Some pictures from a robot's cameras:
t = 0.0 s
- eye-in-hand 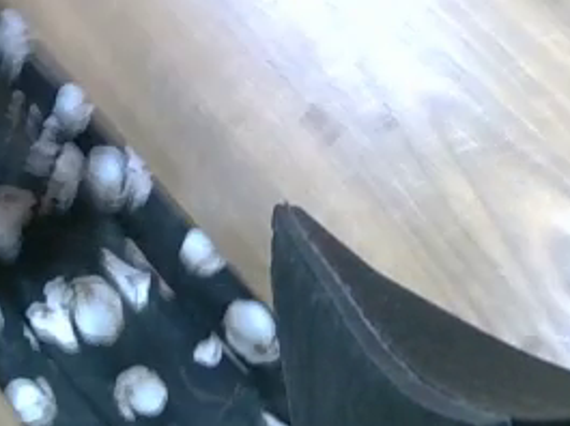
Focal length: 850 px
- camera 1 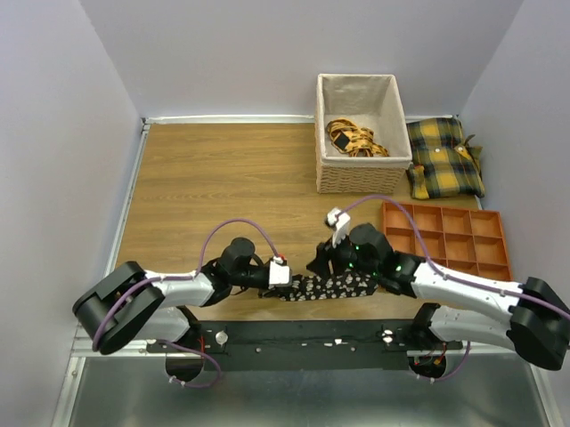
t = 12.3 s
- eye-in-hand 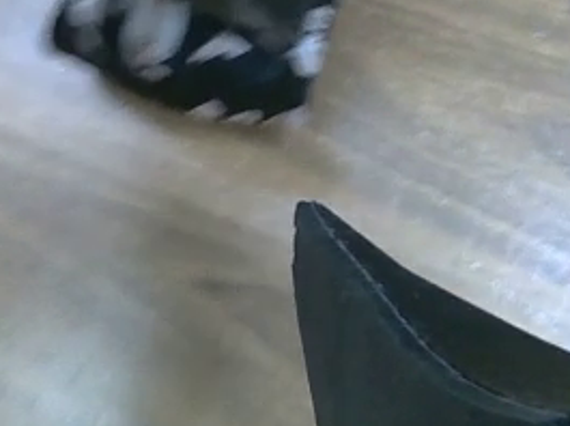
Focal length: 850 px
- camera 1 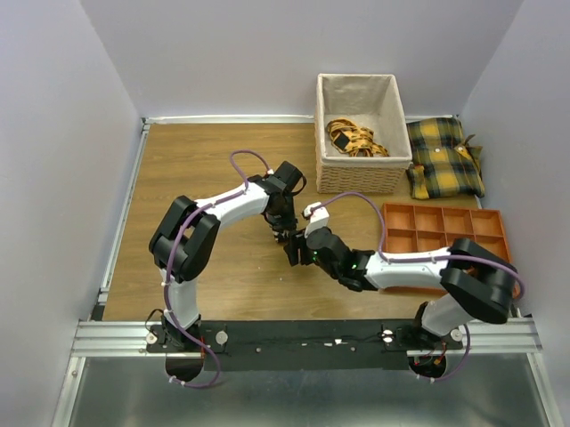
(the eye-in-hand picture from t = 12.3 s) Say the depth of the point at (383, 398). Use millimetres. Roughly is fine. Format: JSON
{"value_mm": 97}
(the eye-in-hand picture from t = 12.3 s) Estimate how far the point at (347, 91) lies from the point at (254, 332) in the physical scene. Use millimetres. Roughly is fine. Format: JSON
{"value_mm": 62}
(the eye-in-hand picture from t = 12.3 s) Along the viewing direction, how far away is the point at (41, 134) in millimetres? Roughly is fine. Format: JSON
{"value_mm": 214}
